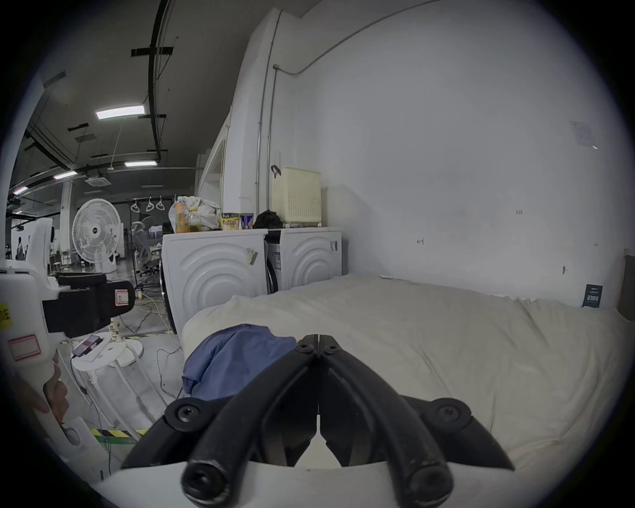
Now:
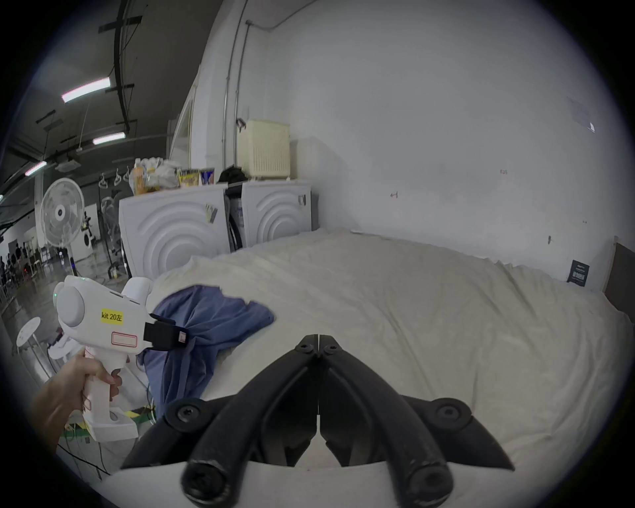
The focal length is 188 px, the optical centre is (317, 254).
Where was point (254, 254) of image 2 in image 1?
[293, 297]
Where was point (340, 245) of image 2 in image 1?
[372, 290]
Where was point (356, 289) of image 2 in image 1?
[392, 333]
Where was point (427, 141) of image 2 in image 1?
[449, 188]
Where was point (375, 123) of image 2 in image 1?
[401, 172]
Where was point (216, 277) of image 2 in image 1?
[260, 318]
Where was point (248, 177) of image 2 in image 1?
[283, 221]
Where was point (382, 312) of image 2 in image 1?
[416, 352]
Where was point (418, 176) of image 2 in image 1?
[442, 222]
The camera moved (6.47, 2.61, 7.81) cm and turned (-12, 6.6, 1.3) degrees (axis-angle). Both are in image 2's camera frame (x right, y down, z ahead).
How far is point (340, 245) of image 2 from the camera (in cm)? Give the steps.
In image 1: (372, 290)
Lens distortion: small
Without the rotation = (372, 290) rotated by (12, -6.6, -1.3) degrees = (349, 249)
Parallax in x = 349 − 340 = 9 px, too small to triangulate
Depth by eye ≈ 88.8 cm
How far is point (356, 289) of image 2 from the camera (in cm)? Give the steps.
In image 1: (392, 333)
Lens distortion: too large to triangulate
Depth by eye ≈ 49.2 cm
